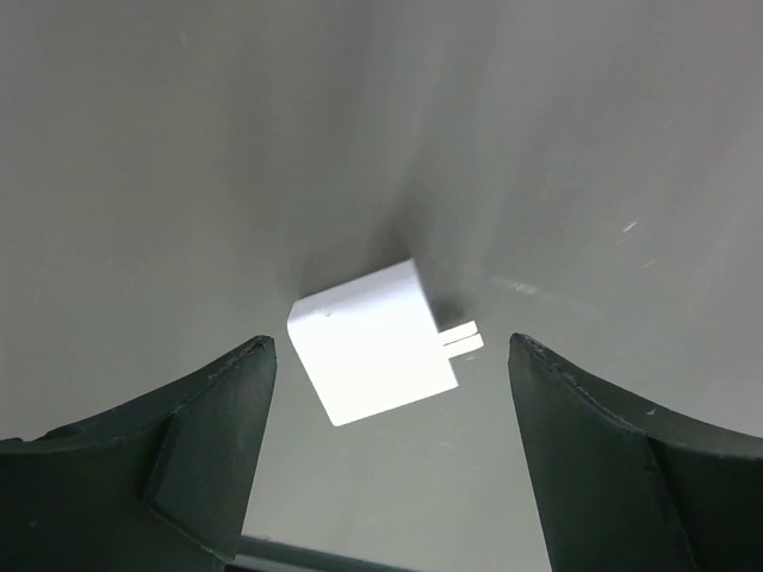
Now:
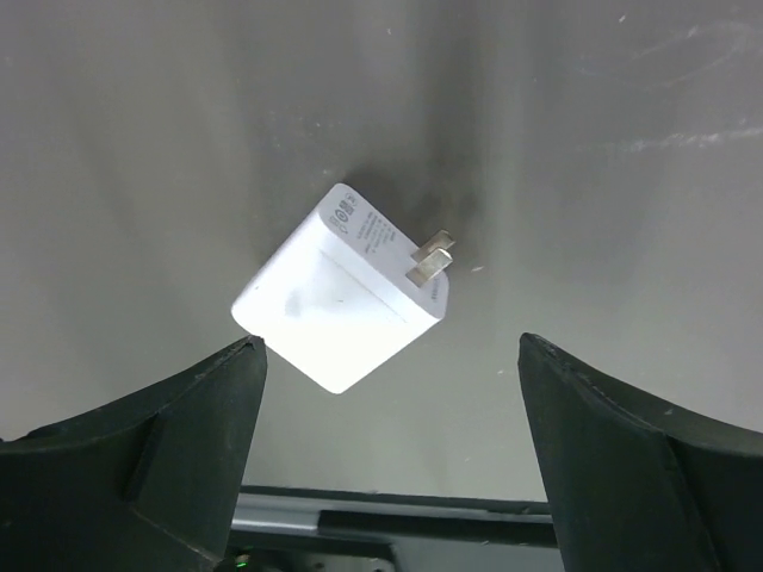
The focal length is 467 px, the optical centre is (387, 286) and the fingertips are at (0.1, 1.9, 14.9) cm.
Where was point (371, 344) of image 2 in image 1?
[394, 391]
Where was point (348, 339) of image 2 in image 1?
[378, 381]
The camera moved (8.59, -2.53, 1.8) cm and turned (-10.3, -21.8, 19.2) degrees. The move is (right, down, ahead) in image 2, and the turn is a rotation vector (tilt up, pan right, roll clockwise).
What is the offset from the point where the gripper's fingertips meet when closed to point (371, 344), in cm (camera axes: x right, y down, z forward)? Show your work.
Match in image 1: (394, 391)
Lens distortion: small
Without the rotation = (394, 391) rotated by (10.3, 21.8, -19.2) degrees = (600, 272)
Disparity in x = 600 − 371 = 229 px
Pixels from centre = 600 − 387 = 213 px
Depth = (focal length × move right − pixels from centre × move ahead) / disparity = (467 × 8.59 − 213 × 1.8) / 229 = (4011.53 − 383.4) / 229 = 3628.13 / 229 = 15.8 cm
Right of the camera = (x − centre x) × depth / focal length = (371 − 387) × 15.8 / 467 = -0.5 cm
Down from the camera = (y − centre y) × depth / focal length = (344 − 286) × 15.8 / 467 = 2.0 cm
Offset = (right, down, depth) − fingertips = (-0.5, 2.0, 15.8) − (0.1, 1.9, 14.9) = (-0.6, 0.1, 0.9) cm
Is that point where the fingertips would close? maybe
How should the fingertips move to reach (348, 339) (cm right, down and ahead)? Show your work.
Match in image 1: (378, 381)
Lens distortion: small
Without the rotation = (378, 381) rotated by (10.3, 21.8, -19.2) degrees = (579, 267)
Disparity in x = 579 − 348 = 231 px
Pixels from centre = 579 − 387 = 192 px
Depth = (focal length × move right − pixels from centre × move ahead) / disparity = (467 × 8.59 − 192 × 1.8) / 231 = (4011.53 − 345.6) / 231 = 3665.93 / 231 = 15.9 cm
Right of the camera = (x − centre x) × depth / focal length = (348 − 387) × 15.9 / 467 = -1.3 cm
Down from the camera = (y − centre y) × depth / focal length = (339 − 286) × 15.9 / 467 = 1.8 cm
Offset = (right, down, depth) − fingertips = (-1.3, 1.8, 15.9) − (0.1, 1.9, 14.9) = (-1.4, -0.1, 1.0) cm
Is that point where the fingertips would close? maybe
